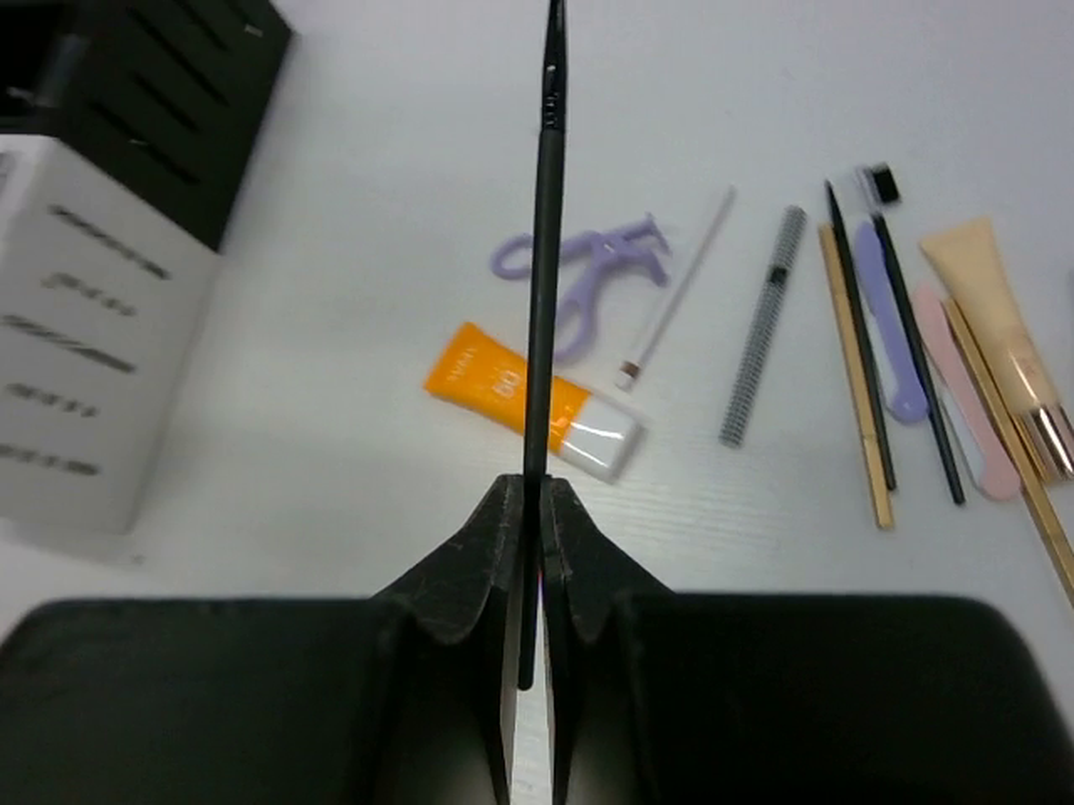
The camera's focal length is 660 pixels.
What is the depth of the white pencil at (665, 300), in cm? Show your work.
True size ≈ 12.4 cm
Opposite edges: (618, 385), (727, 190)
Size in pixels = √((727 - 618)² + (385 - 190)²) = 223 px
Depth = focal length · true size / size in pixels = 660 · 12.4 / 223 = 36.7 cm
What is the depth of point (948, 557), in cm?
27.8
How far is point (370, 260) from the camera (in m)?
0.410
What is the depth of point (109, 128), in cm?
35.9
